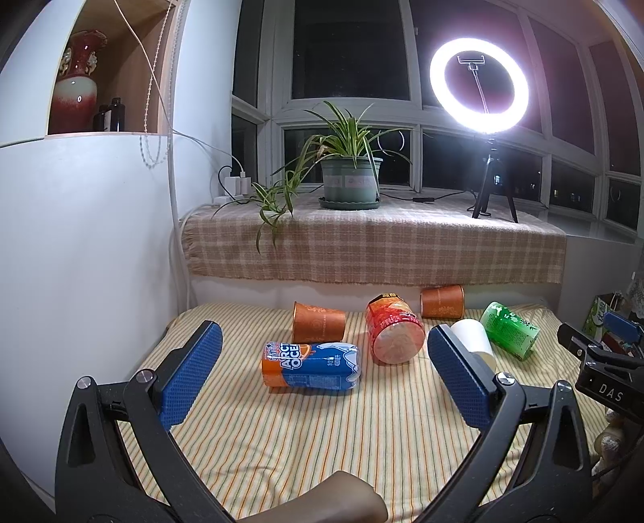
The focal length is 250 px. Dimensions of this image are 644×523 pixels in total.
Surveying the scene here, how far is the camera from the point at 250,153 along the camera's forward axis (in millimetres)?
1089

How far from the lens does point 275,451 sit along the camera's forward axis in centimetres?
21.3

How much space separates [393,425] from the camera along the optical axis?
0.24 metres

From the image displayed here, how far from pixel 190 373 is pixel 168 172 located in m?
0.53

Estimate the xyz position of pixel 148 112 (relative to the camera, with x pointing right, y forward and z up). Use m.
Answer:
(-0.399, 0.391, 0.326)

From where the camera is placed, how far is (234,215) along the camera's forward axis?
49.8 centimetres

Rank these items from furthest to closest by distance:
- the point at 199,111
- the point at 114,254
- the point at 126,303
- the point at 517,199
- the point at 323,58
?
the point at 517,199 > the point at 323,58 > the point at 199,111 > the point at 126,303 > the point at 114,254

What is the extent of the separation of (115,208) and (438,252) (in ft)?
2.01

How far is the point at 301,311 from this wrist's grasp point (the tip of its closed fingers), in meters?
0.27

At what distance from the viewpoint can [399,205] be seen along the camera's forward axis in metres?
0.61

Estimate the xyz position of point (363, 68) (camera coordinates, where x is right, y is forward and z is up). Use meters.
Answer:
(0.202, 0.980, 0.933)

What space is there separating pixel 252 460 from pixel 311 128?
1.27 m

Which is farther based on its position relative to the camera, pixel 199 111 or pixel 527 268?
pixel 199 111

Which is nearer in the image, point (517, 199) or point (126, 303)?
point (126, 303)

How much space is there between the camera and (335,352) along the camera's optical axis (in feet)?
0.98

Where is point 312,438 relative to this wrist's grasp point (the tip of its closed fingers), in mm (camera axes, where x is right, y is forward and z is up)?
(-12, 103, -182)

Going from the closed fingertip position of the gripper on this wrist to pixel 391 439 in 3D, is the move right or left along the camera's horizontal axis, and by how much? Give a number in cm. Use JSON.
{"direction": "right", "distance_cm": 8.1}

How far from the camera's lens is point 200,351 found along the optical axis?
86 millimetres

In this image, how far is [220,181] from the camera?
619 mm

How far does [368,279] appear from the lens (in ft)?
1.60

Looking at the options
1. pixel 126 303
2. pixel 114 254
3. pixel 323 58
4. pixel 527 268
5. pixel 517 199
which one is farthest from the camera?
pixel 517 199

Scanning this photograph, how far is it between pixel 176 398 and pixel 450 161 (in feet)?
4.45

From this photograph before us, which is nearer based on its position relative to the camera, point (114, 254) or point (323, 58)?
point (114, 254)

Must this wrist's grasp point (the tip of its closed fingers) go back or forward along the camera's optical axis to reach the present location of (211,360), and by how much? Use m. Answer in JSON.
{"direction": "back", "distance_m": 0.036}

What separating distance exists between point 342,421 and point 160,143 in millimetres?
604

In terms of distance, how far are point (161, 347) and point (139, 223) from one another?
0.24m

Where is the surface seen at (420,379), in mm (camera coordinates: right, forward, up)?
(146, 316, -186)
